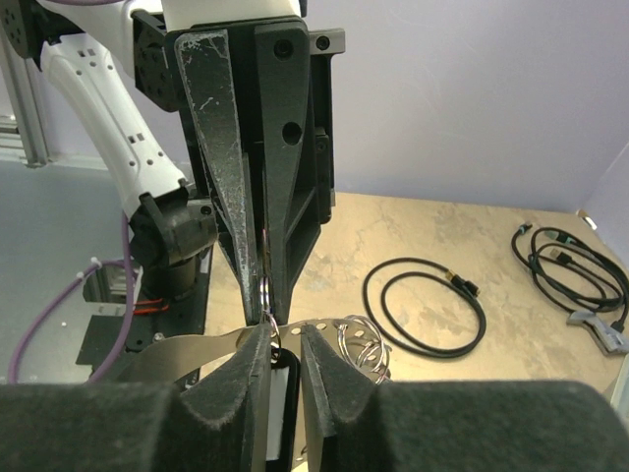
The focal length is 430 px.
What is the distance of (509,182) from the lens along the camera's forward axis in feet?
2.788

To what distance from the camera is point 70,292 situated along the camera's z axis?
1.629ft

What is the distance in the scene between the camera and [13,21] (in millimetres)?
413

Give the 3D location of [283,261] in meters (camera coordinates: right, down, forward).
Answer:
(-0.012, 0.010, 0.168)

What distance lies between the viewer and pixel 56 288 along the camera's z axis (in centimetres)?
49.8

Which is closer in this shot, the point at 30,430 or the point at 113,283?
the point at 30,430

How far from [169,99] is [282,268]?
19.4 cm

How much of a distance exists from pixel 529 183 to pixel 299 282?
540mm

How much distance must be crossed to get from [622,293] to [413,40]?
0.513 m

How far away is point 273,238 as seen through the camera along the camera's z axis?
0.168m

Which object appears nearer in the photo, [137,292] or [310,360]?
[310,360]

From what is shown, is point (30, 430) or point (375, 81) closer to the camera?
point (30, 430)

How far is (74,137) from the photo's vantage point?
683mm

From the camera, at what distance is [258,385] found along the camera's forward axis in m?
0.087

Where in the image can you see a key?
[278,387]

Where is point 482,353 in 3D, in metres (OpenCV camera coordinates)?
(0.214, 0.151, 0.555)

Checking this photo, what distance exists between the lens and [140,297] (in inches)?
19.95

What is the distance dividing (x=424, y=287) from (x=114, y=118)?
0.461 metres
